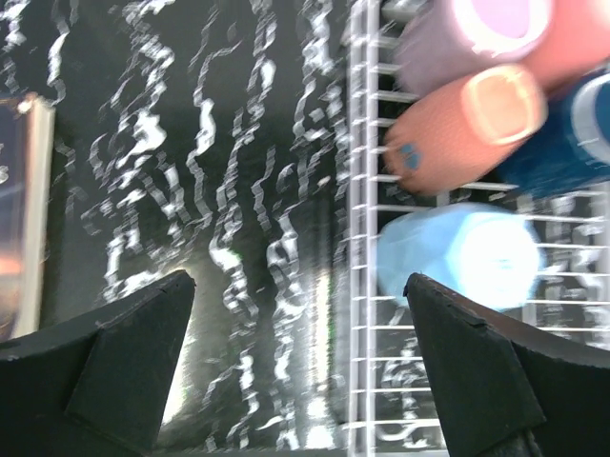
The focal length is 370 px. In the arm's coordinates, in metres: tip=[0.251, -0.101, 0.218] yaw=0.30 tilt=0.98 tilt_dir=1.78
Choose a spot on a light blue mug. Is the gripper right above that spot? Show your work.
Light blue mug: pixel (457, 256)
Going straight down, the gripper lands at: (272, 274)
Gap right in the picture ≈ 0.102 m
Gap up in the picture ≈ 0.014 m
Picture right, in the arm's axes = (cos(yaw), sin(yaw)) = (cos(0.30), sin(0.30)) = (0.955, 0.296)
Picture up, in the arm's axes = (-sin(yaw), cos(yaw)) = (-0.296, 0.955)
Move = gap right × picture right + gap up × picture up = 0.102 × (0.955, 0.296) + 0.014 × (-0.296, 0.955) = (0.093, 0.044) m
Goal = tip + move = (0.251, -0.101) + (0.093, 0.044) = (0.344, -0.057) m
Length of the move = √(0.093² + 0.044²) = 0.103 m
Lined up (within 0.02 m)? 0.103 ≥ 0.02, so no
